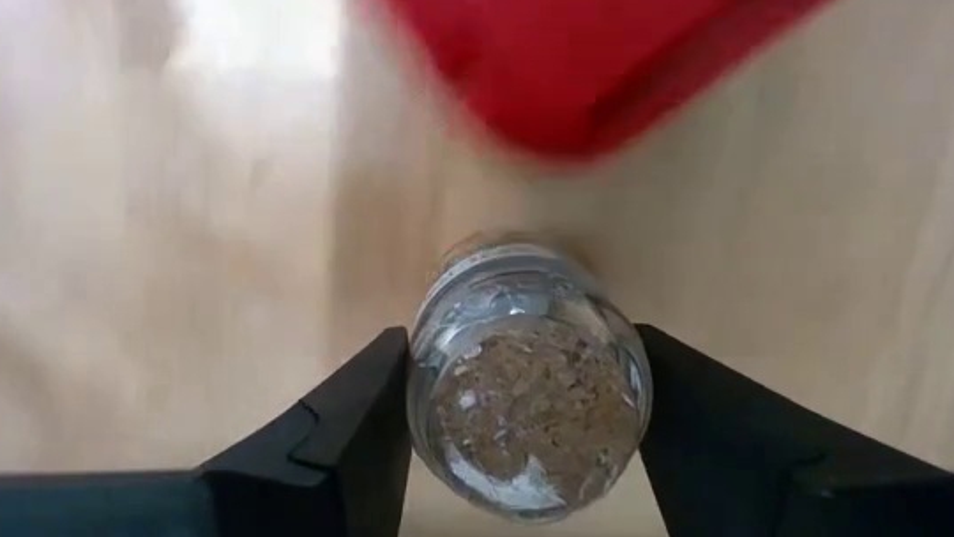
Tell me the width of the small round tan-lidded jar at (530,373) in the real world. I'd put it at 3.7 centimeters.
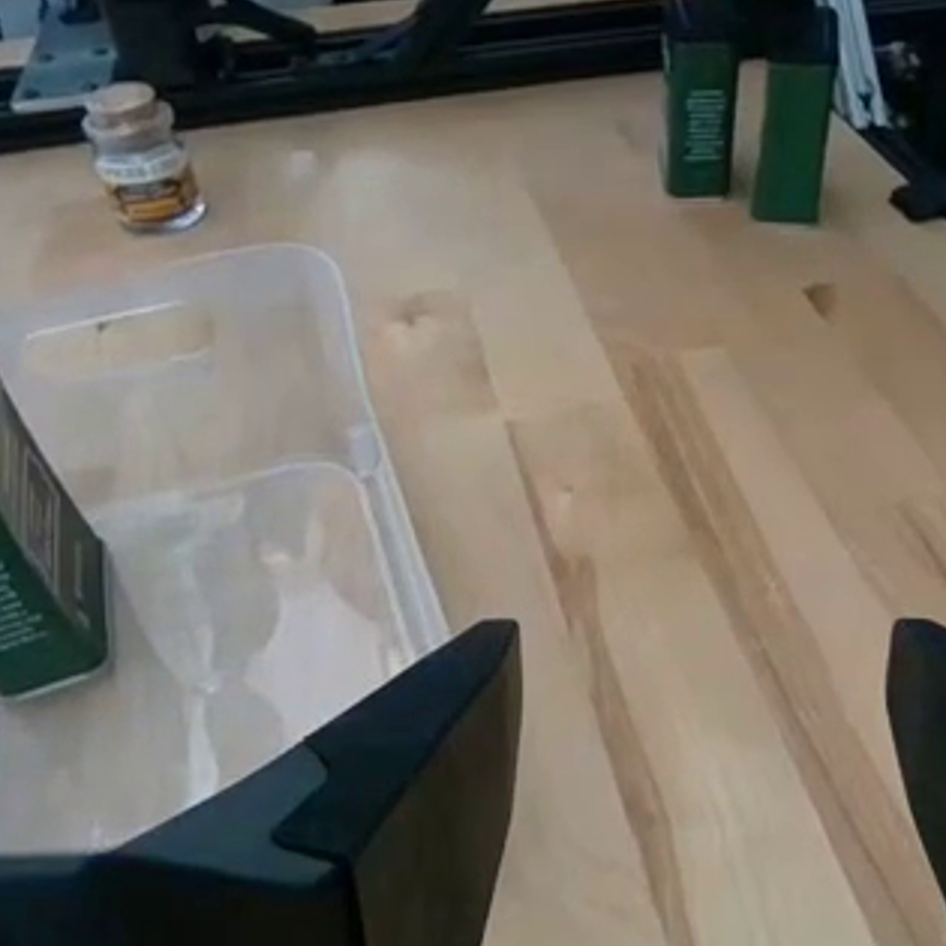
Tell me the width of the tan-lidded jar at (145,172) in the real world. I'd put it at 3.9 centimeters.
